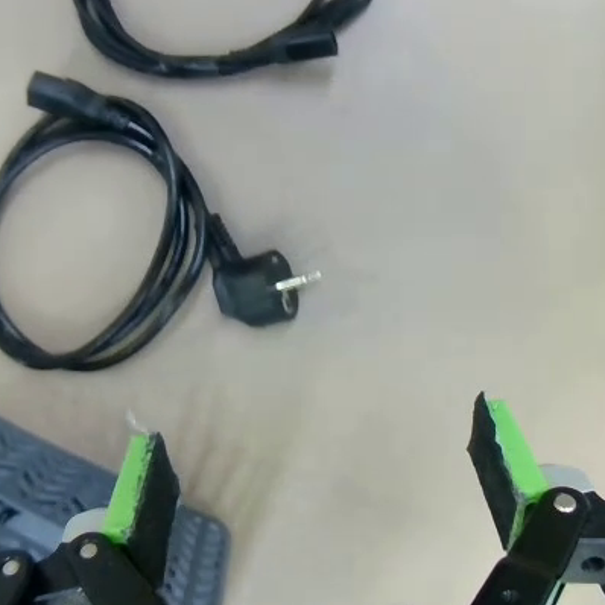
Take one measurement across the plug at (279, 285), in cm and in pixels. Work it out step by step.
Real size ≈ 5.8 cm
Edges: (215, 298), (320, 278)
Apparent size = √((320 − 215)² + (298 − 278)²) = 107 px
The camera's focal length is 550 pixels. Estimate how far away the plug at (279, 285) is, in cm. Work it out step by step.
Distance from the camera = focal length × real size ÷ apparent size = 550 × 5.8 ÷ 107 = 29.8 cm
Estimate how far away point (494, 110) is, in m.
0.285
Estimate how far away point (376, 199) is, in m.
0.294
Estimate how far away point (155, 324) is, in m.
0.285
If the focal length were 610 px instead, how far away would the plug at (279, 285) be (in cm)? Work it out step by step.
Distance from the camera = focal length × real size ÷ apparent size = 610 × 5.8 ÷ 107 = 33.1 cm
